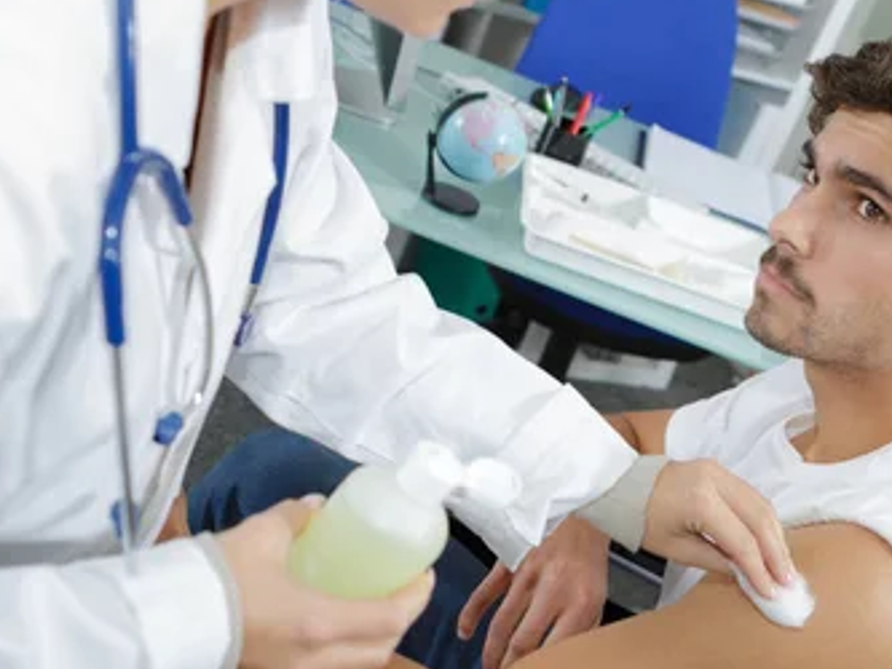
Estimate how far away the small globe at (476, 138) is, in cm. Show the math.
Edges: (434, 138), (529, 138)
Physical size ≈ 14.9 cm
Size in pixels = 529 − 434 = 95 px
Focal length ≈ 1170 px
Depth = focal length × physical size / size in pixels = 1170 × 14.9 / 95 = 183.5 cm
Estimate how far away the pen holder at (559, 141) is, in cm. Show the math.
Edges: (538, 137), (586, 153)
Physical size ≈ 8.8 cm
Size in pixels = √((586 − 538)² + (153 − 137)²) = 51 px
Depth = focal length × physical size / size in pixels = 1170 × 8.8 / 51 = 201.9 cm
